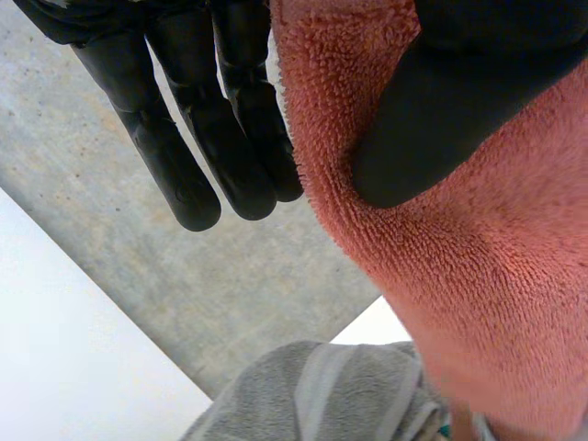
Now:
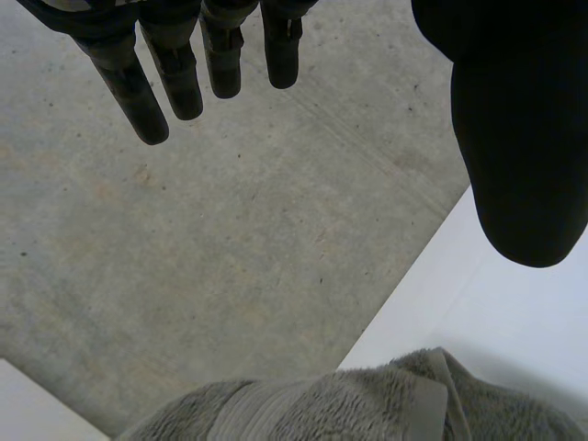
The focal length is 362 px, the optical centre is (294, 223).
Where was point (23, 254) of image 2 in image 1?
[117, 209]
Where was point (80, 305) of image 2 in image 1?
[155, 256]
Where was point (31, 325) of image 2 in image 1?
[117, 264]
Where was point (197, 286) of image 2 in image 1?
[245, 257]
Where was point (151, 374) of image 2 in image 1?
[200, 315]
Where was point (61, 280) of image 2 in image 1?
[143, 235]
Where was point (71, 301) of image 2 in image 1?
[149, 252]
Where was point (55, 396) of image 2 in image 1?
[129, 318]
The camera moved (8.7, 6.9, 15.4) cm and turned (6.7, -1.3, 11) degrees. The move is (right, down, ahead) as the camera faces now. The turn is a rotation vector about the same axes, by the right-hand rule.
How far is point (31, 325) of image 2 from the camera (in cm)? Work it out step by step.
In image 1: (117, 264)
Lens distortion: small
Corrected for the turn = (117, 264) rotated by (-6.7, 1.3, -11) degrees = (138, 340)
Parallax in x = 138 - 31 = 107 px
Pixels from centre = 138 - 294 = -156 px
Depth = (focal length · move right - pixels from centre · move ahead) / parallax = (362 · 8.7 - (-156) · 15.4) / 107 = (3149.4 - (-2402.4)) / 107 = 5551.8 / 107 = 51.9 cm
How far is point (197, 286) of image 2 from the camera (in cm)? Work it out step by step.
In image 1: (245, 257)
Lens distortion: small
Corrected for the turn = (245, 257) rotated by (-6.7, 1.3, -11) degrees = (264, 308)
Parallax in x = 264 - 197 = 67 px
Pixels from centre = 264 - 294 = -30 px
Depth = (focal length · move right - pixels from centre · move ahead) / parallax = (362 · 8.7 - (-30) · 15.4) / 67 = (3149.4 - (-462)) / 67 = 3611.4 / 67 = 53.9 cm
